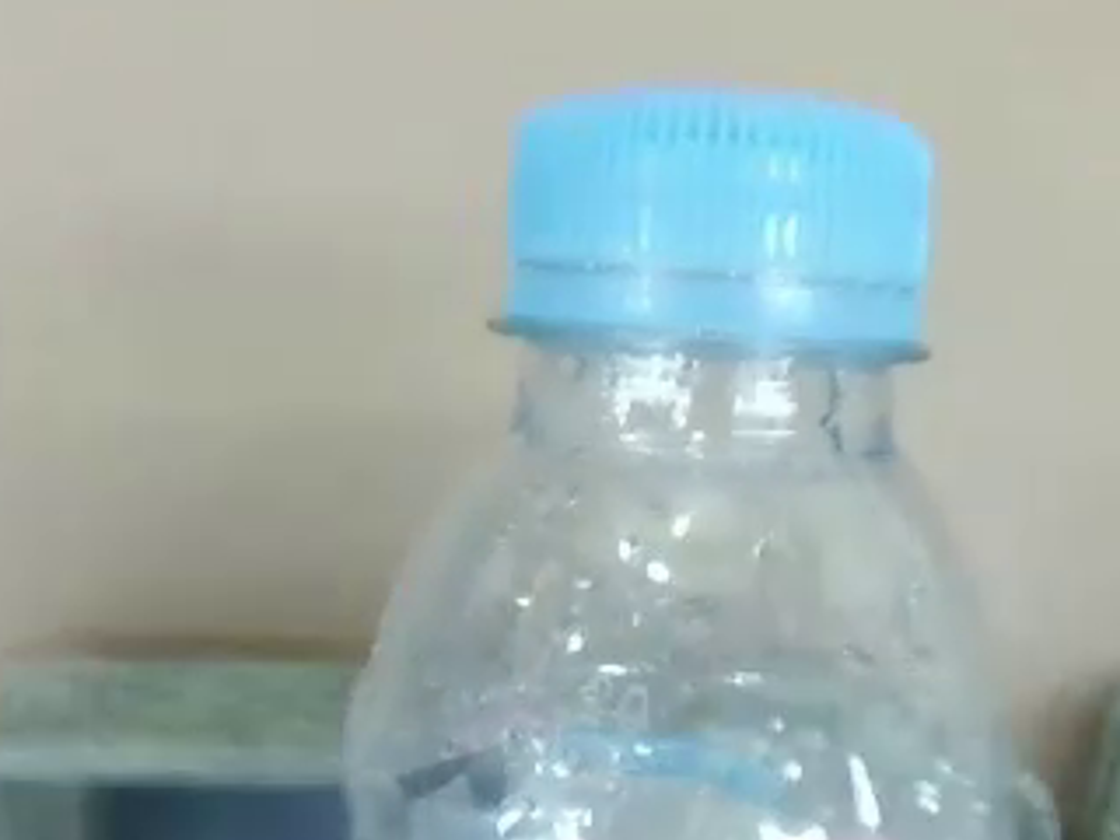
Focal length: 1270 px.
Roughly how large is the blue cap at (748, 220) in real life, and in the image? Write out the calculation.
Actual span: about 3.3 cm
Edges: (513, 206), (928, 231)
Span in the image = sqrt((928 - 513)^2 + (231 - 206)^2) = 416 px
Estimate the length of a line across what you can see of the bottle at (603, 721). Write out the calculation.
Actual span: about 5.3 cm
Edges: (351, 717), (995, 728)
Span in the image = sqrt((995 - 351)^2 + (728 - 717)^2) = 644 px
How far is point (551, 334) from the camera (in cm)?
9.5
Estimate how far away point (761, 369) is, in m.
0.092
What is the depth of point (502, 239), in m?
0.344
